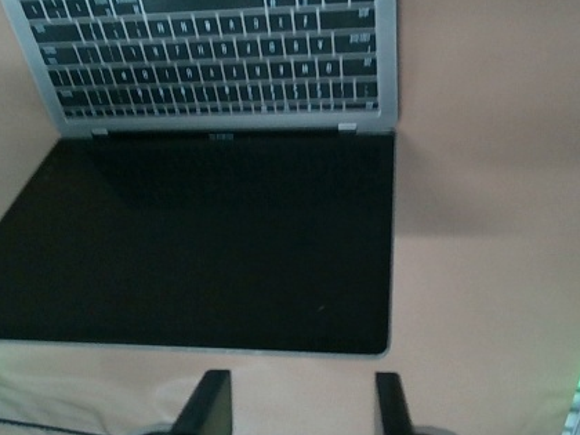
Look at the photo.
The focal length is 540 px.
### which is nearer, point x=195, y=118 or point x=191, y=381
Point x=195, y=118

### How far away from the viewer does point x=73, y=191 sit? Use inches.
17.4 in

### I want to know how far point x=397, y=187 is from the camera. Use inches.
18.5 in

### Tell me the distance between the camera and point x=311, y=79. Use inches.
16.5 in

### How far back from the lens is point x=417, y=167? Use inches.
17.9 in

### Depth to point x=519, y=227, please. Use inches.
18.6 in

